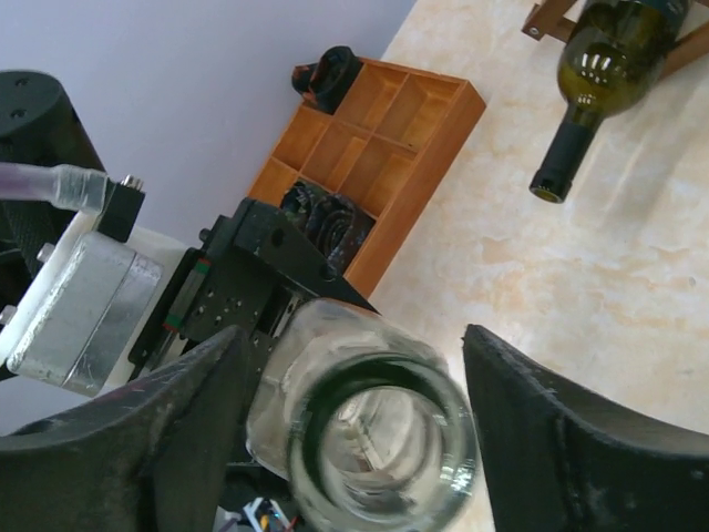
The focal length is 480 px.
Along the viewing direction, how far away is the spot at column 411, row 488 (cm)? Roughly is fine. 15 centimetres.
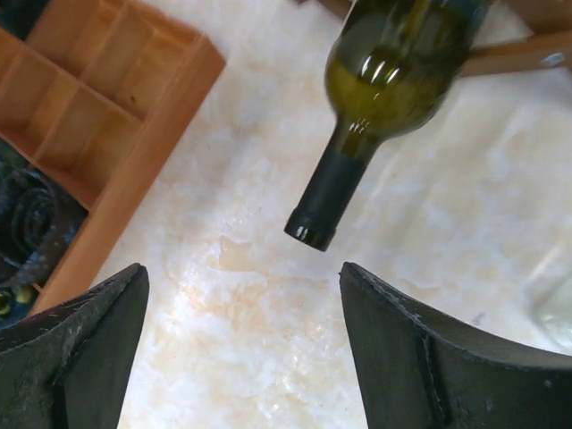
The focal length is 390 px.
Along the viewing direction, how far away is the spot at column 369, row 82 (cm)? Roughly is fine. 22 centimetres.
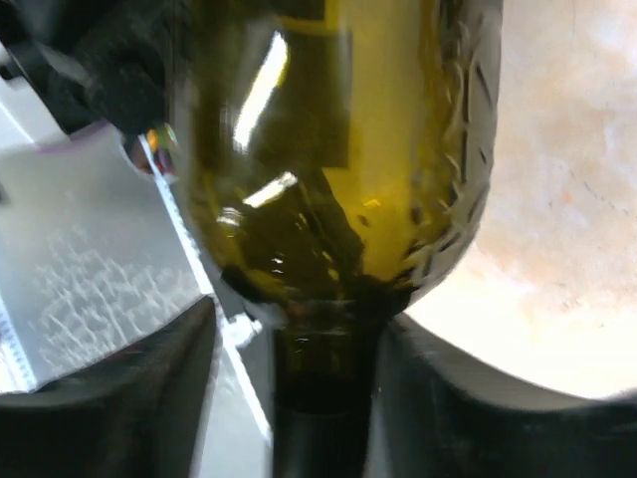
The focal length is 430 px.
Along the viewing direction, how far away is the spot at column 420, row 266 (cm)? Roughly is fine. 10 centimetres.
